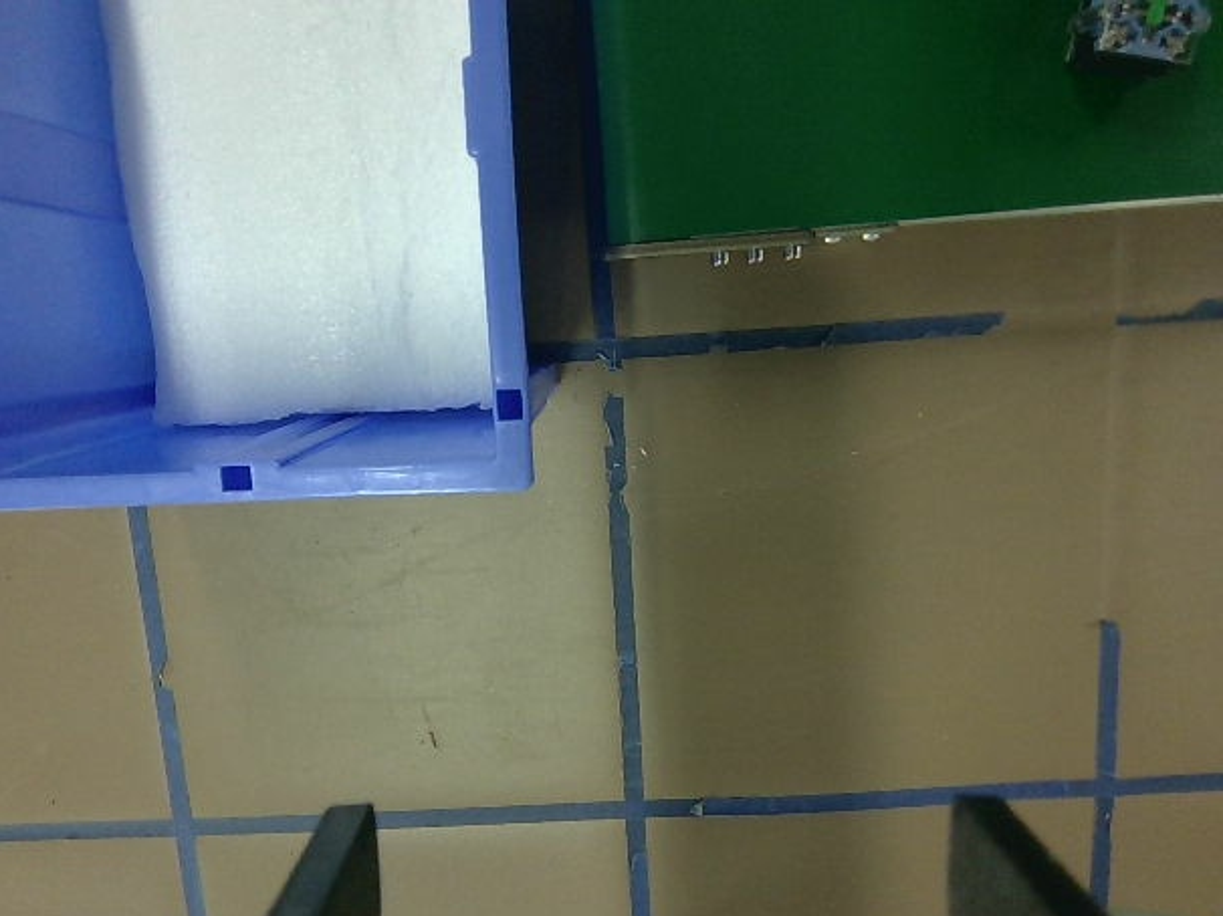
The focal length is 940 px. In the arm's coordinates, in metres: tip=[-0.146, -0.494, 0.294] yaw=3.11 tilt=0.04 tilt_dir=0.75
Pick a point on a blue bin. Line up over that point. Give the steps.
Blue bin: at (41, 323)
Going straight down, the gripper lands at: (628, 519)
Gap right in the image ≈ -0.223 m
Gap up in the image ≈ 0.096 m
Image right, in the arm's axes = (cos(yaw), sin(yaw)) = (cos(3.11), sin(3.11)) = (-1.000, 0.032)
Image up, in the arm's axes = (-sin(yaw), cos(yaw)) = (-0.032, -1.000)
Move = gap right × image right + gap up × image up = -0.223 × (-1.000, 0.032) + 0.096 × (-0.032, -1.000) = (0.220, -0.103) m
New position = tip + move = (-0.146, -0.494) + (0.220, -0.103) = (0.074, -0.597) m
Length of the move = √(0.220² + (-0.103)²) = 0.243 m
Lined up already (within 0.02 m)? 0.243 ≥ 0.02, so no
